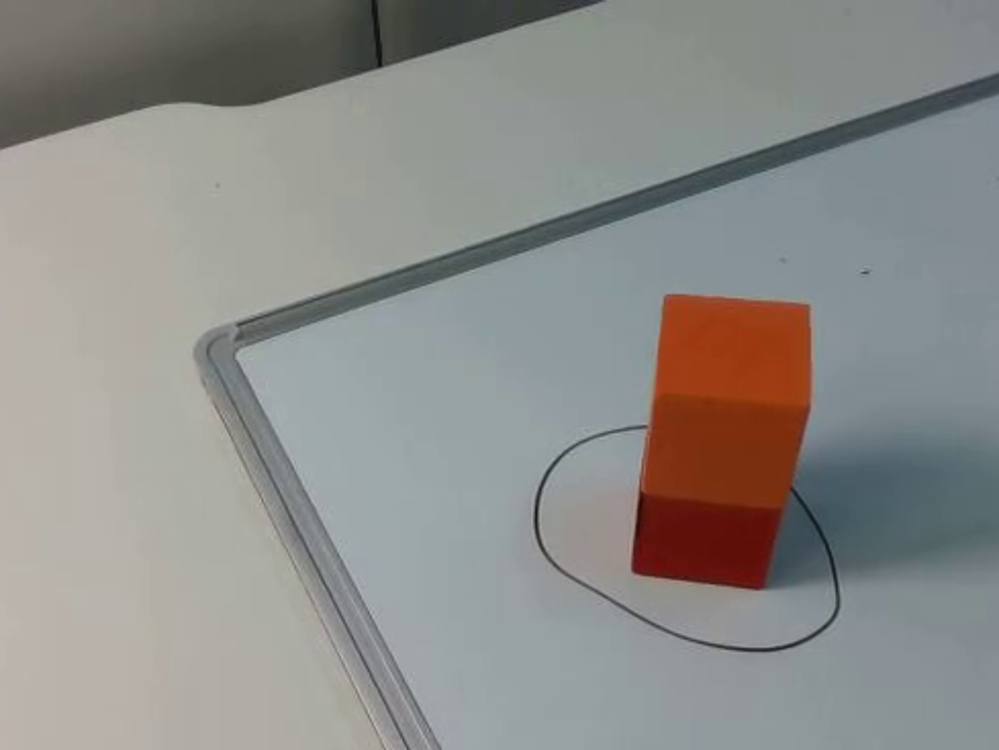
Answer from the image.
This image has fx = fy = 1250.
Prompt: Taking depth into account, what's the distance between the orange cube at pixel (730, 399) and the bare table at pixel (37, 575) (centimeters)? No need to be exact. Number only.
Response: 28

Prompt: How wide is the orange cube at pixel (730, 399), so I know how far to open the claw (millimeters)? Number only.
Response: 49

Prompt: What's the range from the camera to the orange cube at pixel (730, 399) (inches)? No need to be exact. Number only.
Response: 16

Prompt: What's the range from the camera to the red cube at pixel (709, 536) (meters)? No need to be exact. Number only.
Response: 0.45

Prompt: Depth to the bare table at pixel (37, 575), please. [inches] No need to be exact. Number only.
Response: 20

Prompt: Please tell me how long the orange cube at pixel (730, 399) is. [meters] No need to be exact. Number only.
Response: 0.11

